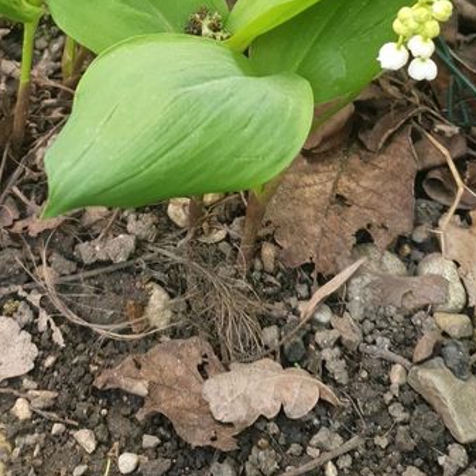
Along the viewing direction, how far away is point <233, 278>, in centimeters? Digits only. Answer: 56
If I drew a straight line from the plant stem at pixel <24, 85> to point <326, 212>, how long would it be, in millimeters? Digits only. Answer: 134
